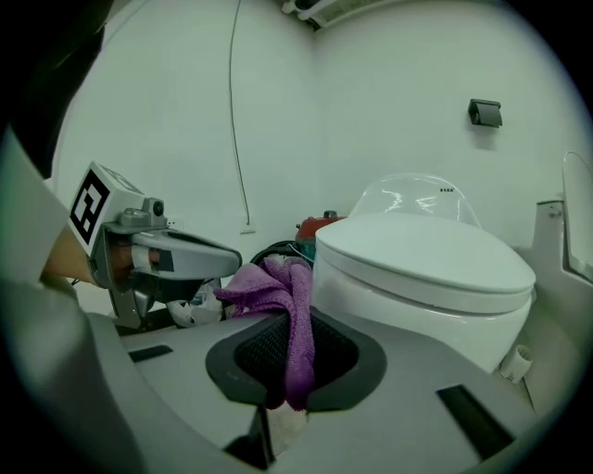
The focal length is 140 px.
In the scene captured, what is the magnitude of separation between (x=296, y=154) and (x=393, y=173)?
2.047 feet

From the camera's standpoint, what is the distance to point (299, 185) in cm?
91.3

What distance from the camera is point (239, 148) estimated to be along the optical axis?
23.31 inches

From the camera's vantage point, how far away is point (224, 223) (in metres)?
0.61

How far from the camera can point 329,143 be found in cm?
93.7

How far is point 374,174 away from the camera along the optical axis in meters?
0.77

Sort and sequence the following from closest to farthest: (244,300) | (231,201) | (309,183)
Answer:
(244,300)
(231,201)
(309,183)

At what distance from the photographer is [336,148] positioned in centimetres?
91.0

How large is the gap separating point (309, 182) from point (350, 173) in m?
0.30

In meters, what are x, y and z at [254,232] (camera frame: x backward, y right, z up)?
(-0.725, -0.236, 0.016)

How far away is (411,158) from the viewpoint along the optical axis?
0.61 meters

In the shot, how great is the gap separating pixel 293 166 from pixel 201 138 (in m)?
0.55

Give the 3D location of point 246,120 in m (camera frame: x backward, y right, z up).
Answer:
(-0.585, -0.270, 0.602)

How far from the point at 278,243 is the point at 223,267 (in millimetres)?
711

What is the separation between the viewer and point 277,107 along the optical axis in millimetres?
693

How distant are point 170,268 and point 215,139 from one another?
67.3cm

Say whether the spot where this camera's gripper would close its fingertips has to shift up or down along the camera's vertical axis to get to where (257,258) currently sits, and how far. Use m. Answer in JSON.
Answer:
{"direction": "down", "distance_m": 0.063}

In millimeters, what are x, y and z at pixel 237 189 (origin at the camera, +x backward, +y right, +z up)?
(-626, -295, 225)

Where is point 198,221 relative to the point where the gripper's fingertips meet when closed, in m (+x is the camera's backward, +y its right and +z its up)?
(-0.418, -0.421, 0.114)

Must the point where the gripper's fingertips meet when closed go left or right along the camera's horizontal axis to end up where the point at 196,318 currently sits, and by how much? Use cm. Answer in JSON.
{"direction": "left", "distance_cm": 32.1}

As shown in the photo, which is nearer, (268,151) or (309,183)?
(268,151)

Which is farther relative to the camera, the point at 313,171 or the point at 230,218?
the point at 313,171

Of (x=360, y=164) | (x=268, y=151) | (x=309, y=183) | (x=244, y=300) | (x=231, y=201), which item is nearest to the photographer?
(x=244, y=300)

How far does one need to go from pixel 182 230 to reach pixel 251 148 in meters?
0.51

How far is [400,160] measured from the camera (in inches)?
25.66

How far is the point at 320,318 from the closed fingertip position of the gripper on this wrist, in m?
0.03
